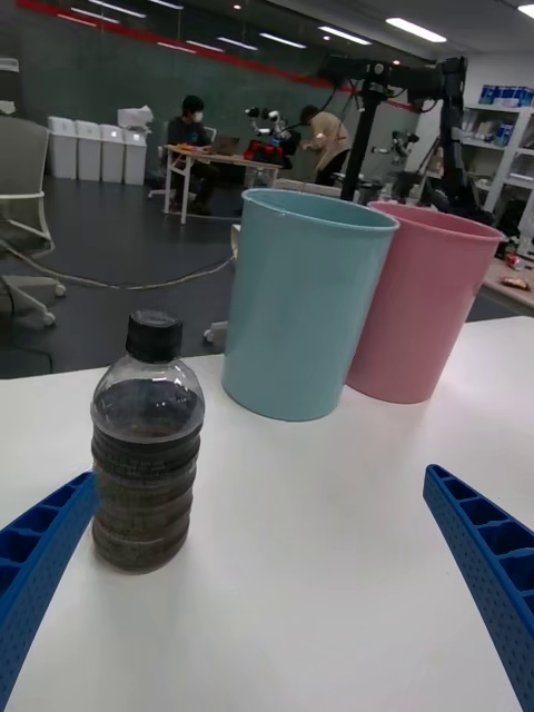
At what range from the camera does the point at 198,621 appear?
0.903 feet

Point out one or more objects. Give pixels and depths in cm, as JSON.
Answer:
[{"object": "bottle", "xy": [147, 443], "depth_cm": 24.6}]

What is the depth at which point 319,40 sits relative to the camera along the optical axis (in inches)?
278.56

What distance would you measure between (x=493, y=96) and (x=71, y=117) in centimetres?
618.7

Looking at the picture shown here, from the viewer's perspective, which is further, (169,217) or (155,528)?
(169,217)

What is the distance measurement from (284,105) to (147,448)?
26.355ft

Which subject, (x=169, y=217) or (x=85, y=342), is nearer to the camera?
(x=85, y=342)

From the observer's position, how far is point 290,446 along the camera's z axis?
17.79 inches

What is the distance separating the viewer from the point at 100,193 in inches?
216.57

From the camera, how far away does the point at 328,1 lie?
614.8 centimetres

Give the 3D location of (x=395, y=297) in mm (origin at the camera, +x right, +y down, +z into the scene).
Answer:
(151, -70, 502)

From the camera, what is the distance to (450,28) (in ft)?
20.31

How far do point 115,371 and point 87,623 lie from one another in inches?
6.14

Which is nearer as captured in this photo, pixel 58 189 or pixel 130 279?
pixel 130 279

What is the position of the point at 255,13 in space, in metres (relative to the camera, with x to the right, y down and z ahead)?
(-0.138, -5.063, 6.348)

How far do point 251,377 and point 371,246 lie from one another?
18.3cm

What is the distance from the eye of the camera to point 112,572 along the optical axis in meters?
0.30

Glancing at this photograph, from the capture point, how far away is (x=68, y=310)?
8.127 ft
